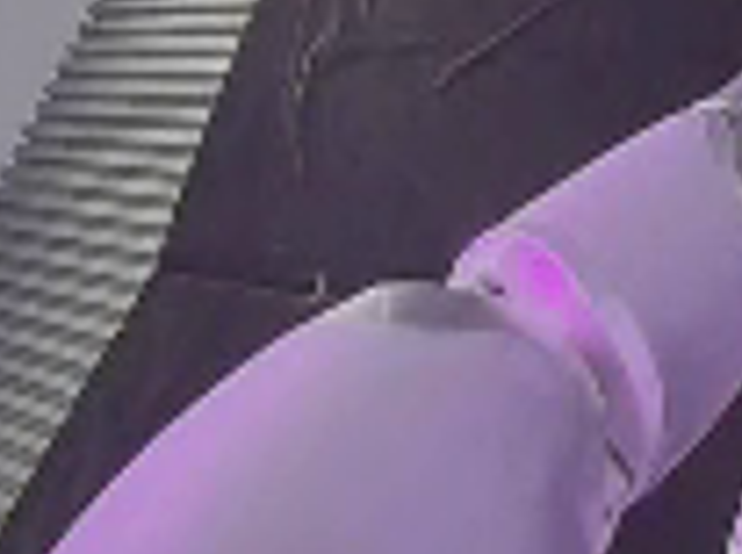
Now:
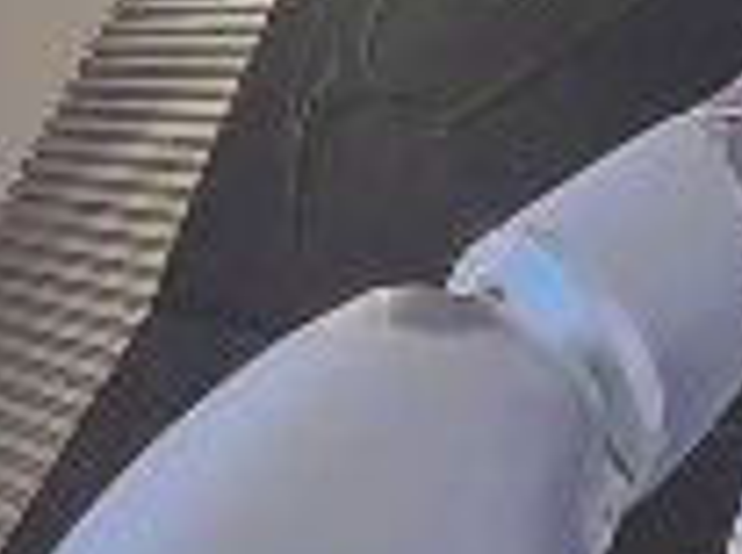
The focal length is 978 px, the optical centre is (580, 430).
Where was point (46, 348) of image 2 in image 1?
[55, 310]
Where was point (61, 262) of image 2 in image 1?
[64, 224]
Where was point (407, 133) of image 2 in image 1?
[409, 81]
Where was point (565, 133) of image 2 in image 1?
[567, 77]
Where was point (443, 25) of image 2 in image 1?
out of view
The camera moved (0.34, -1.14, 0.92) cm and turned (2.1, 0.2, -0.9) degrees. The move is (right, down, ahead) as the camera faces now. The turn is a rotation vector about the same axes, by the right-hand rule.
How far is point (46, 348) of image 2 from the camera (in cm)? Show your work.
In image 1: (55, 310)
Lens distortion: too large to triangulate
Depth ≈ 116.5 cm
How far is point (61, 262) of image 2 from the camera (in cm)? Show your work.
In image 1: (64, 224)
Lens distortion: too large to triangulate
Depth ≈ 123.0 cm
